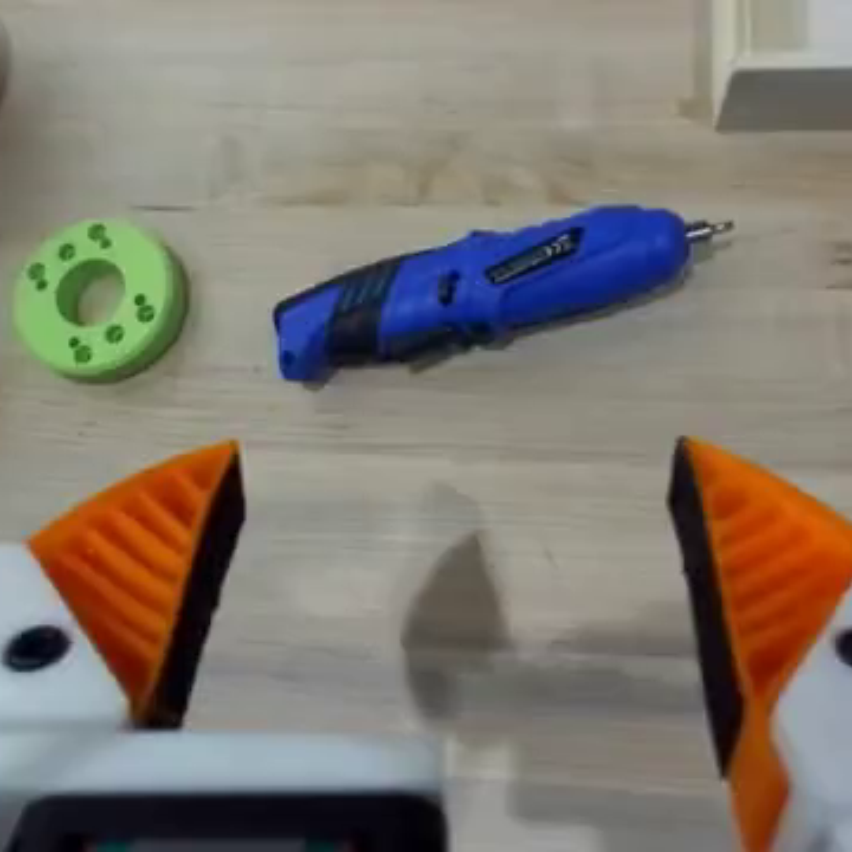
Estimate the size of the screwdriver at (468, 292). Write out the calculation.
True size ≈ 23.0 cm
Edges: (275, 345), (725, 223)
Apparent size = √((725 - 275)² + (345 - 223)²) = 466 px
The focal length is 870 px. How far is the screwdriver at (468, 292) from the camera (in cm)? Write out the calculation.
Depth = focal length · true size / apparent size = 870 · 23.0 / 466 = 42.9 cm
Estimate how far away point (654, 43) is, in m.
0.469
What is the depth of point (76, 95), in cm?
51.1
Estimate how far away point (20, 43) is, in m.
0.526
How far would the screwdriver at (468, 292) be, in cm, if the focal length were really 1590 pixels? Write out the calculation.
Depth = focal length · true size / apparent size = 1590 · 23.0 / 466 = 78.5 cm
